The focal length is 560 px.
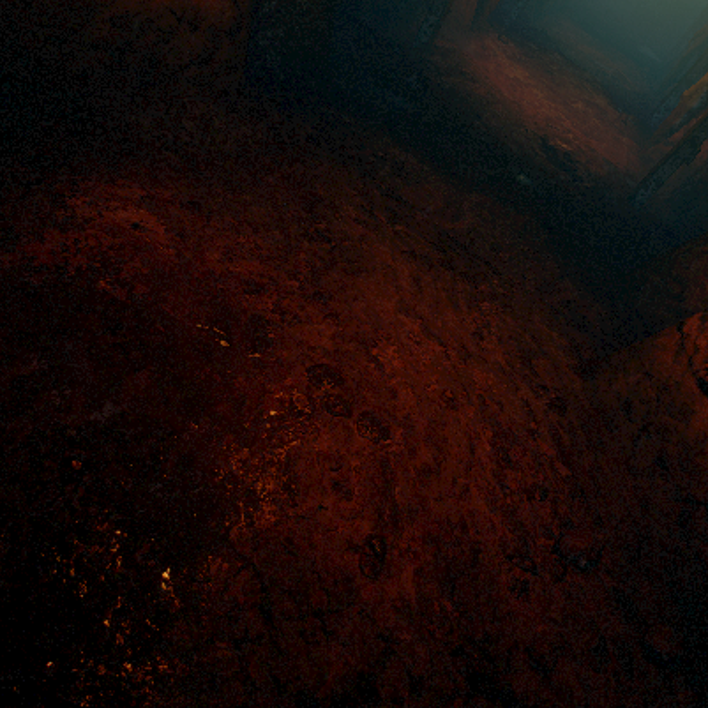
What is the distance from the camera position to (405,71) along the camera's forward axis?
7.75 metres

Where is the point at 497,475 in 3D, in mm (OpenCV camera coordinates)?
(903, 770, 3570)

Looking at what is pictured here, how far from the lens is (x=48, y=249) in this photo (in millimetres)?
3089

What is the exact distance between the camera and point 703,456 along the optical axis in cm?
379

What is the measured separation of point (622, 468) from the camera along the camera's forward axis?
422 cm

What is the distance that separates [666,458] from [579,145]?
6666 millimetres

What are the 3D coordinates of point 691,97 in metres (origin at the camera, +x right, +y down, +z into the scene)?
(5.91, -4.49, 9.83)

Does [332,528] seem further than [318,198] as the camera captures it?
No

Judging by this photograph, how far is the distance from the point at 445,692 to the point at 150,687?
4.22ft

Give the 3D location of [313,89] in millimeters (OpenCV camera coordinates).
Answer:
(-451, -2929, 6231)

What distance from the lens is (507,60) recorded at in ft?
36.1

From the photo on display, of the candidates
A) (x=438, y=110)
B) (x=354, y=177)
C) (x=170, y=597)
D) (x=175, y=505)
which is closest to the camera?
(x=170, y=597)

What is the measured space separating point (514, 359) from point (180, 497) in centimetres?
290

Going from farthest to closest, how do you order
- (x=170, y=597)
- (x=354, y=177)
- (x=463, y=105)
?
1. (x=463, y=105)
2. (x=354, y=177)
3. (x=170, y=597)

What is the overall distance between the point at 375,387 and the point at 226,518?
4.13ft

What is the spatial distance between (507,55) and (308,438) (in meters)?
11.1

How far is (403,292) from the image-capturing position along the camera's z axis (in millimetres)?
4443

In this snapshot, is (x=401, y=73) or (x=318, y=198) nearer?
(x=318, y=198)

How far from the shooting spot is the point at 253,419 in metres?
3.06

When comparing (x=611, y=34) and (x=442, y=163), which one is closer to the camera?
(x=442, y=163)

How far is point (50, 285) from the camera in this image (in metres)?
2.99

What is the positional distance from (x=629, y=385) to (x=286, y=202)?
10.2ft

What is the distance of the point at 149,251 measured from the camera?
3.44 meters
